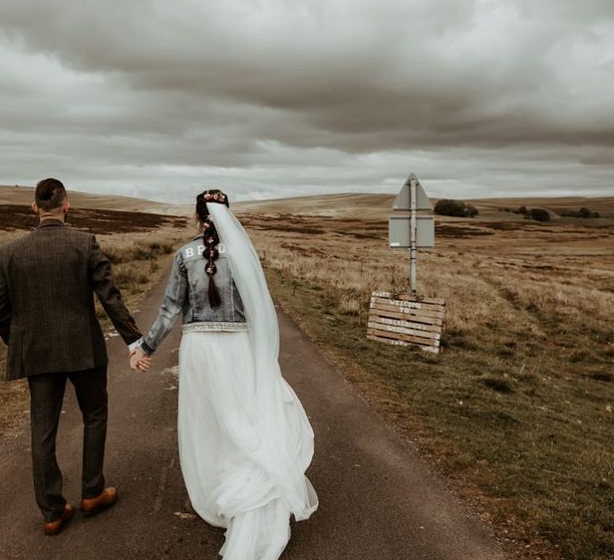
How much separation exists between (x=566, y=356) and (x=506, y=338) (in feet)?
4.97

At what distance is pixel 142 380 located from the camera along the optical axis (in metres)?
7.98

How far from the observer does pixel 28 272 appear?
12.7ft

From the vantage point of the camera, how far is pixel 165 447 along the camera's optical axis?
564cm

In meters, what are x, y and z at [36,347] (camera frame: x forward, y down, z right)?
(3.95, 0.52, -2.11)

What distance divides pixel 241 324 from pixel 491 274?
101 ft

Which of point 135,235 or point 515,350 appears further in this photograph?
point 135,235

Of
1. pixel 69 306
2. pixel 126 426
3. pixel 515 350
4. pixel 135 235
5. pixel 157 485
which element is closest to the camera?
pixel 69 306

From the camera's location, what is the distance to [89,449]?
4.30 metres

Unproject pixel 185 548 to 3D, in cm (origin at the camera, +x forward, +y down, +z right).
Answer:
(389, 203, -92)

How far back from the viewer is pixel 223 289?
427cm

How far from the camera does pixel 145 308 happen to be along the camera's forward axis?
45.5 feet

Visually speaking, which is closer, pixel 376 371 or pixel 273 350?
pixel 273 350

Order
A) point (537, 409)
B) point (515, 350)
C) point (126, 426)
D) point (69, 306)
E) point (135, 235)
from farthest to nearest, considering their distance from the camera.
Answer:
point (135, 235) → point (515, 350) → point (537, 409) → point (126, 426) → point (69, 306)

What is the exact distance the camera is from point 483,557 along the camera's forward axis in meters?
3.83

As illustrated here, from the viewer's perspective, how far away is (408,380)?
8641mm

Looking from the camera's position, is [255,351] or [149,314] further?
[149,314]

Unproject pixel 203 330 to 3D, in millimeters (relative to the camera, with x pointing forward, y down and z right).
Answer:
(4278, 425, -875)

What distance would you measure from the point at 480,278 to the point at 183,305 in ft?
89.5

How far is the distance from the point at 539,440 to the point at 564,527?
245cm

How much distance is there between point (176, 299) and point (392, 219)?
7835mm

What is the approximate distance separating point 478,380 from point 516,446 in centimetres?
315

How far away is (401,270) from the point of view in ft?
94.1
